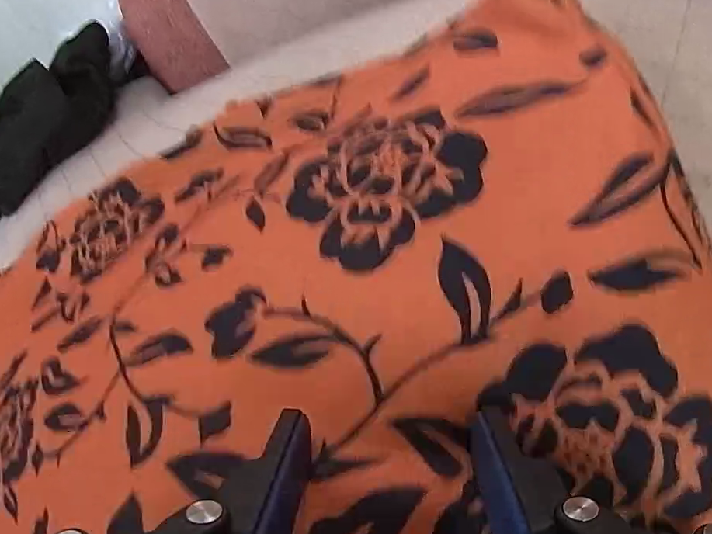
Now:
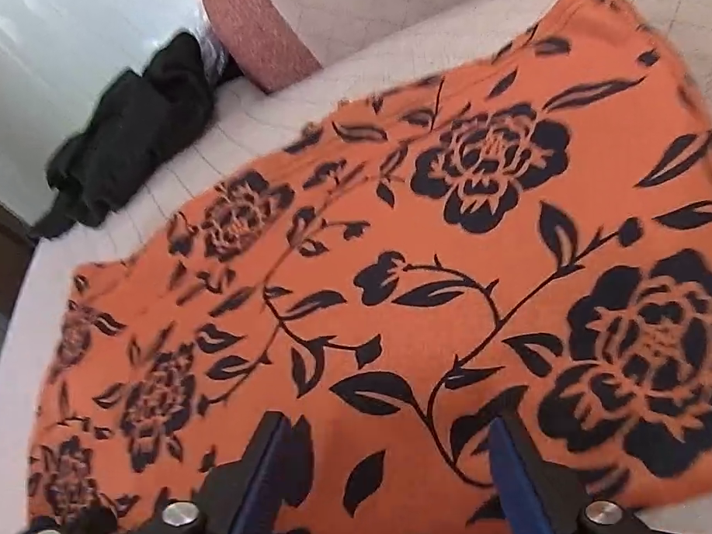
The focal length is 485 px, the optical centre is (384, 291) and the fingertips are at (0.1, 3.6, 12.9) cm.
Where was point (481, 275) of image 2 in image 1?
[359, 331]
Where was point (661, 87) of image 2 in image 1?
[607, 93]
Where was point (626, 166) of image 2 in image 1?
[556, 195]
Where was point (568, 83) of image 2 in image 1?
[489, 84]
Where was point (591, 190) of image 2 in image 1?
[509, 226]
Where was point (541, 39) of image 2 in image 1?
[463, 32]
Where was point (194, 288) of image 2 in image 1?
[50, 313]
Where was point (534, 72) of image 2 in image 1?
[450, 71]
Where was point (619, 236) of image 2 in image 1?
[542, 297]
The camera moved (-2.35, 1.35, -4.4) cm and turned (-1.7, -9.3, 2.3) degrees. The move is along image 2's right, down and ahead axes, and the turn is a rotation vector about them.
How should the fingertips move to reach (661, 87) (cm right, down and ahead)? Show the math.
Match in image 1: (607, 93)
Lens distortion: too large to triangulate
Estimated depth ~ 17.1 cm
Right of the camera ~ 12.0 cm
Down from the camera ~ -8.9 cm
From the fingertips = (right, down, depth) - fingertips = (12.0, -8.9, 17.1) - (0.1, 3.6, 12.9) = (11.9, -12.5, 4.2) cm
Between the fingers? no
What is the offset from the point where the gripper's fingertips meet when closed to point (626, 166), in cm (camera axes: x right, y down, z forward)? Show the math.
Match in image 1: (556, 195)
Lens distortion: too large to triangulate
Estimated depth ~ 16.9 cm
Right of the camera ~ 9.5 cm
Down from the camera ~ -4.9 cm
From the fingertips = (right, down, depth) - fingertips = (9.5, -4.9, 16.9) - (0.1, 3.6, 12.9) = (9.4, -8.5, 4.0) cm
Between the fingers? no
